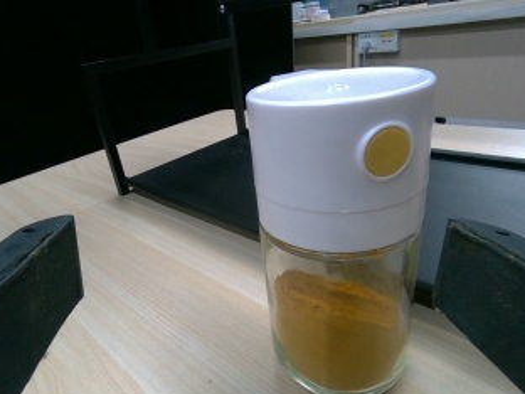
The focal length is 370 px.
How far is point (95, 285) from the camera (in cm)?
24.5
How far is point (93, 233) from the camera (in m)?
0.311
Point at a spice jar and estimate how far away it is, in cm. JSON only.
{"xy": [342, 122], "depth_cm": 9.4}
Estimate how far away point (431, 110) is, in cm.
10.3
